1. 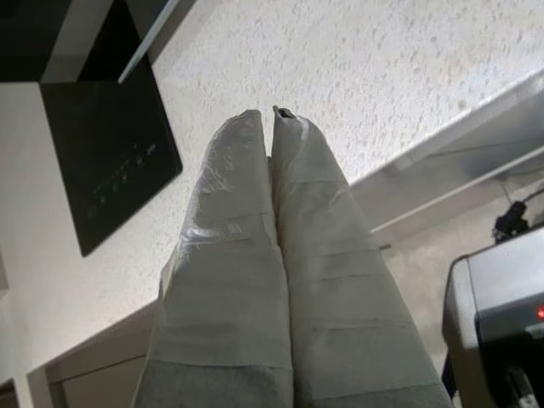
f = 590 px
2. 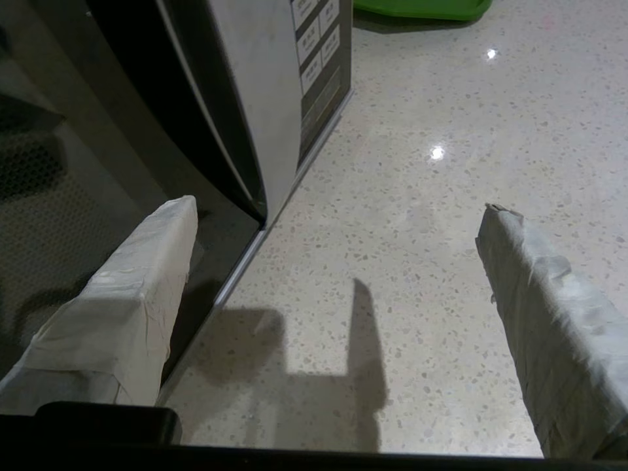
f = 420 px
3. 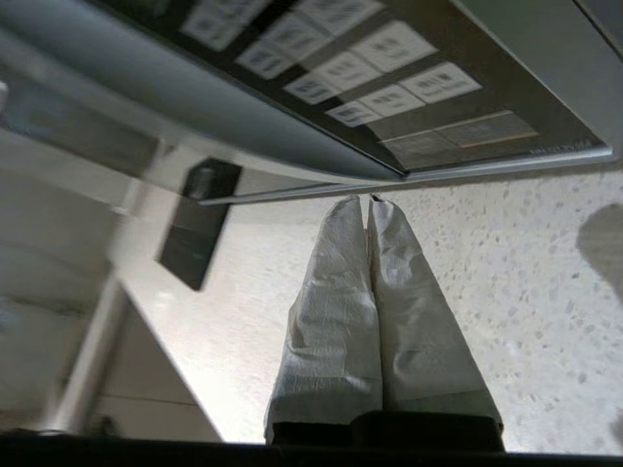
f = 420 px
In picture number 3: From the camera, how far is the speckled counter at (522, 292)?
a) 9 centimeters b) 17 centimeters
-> b)
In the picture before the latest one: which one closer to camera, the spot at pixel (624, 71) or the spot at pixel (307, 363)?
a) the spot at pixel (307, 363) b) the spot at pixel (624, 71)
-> a)
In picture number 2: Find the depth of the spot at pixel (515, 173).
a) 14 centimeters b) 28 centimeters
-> b)
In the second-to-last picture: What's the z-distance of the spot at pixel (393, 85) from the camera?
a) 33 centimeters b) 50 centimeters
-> a)
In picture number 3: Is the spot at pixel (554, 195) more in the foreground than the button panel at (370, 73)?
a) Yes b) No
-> b)
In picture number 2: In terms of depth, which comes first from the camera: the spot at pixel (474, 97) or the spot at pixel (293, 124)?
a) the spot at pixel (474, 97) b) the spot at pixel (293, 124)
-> b)
